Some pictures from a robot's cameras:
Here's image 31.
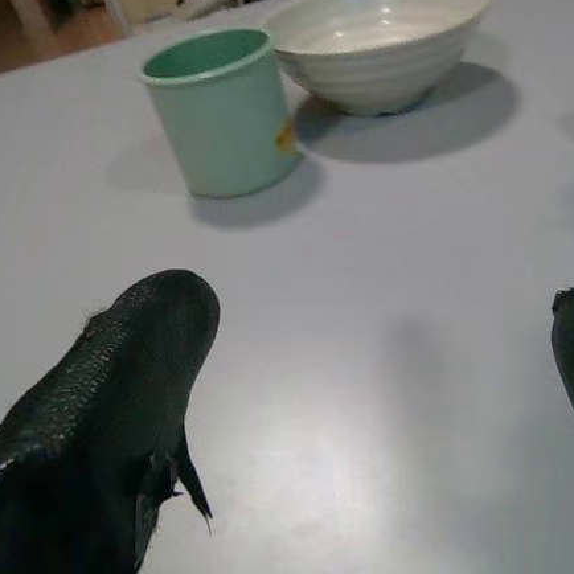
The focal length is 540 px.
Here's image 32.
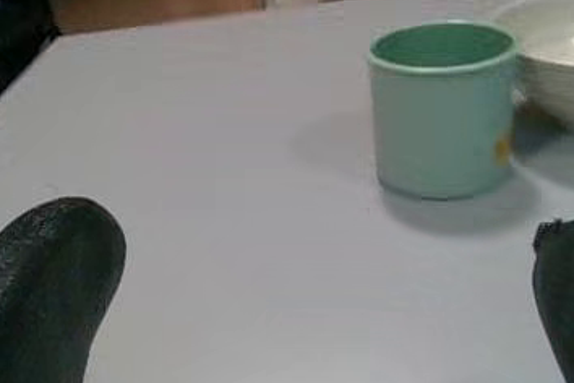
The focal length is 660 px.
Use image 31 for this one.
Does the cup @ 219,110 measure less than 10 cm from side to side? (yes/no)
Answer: Yes
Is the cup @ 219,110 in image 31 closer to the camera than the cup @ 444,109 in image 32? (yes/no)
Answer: Yes
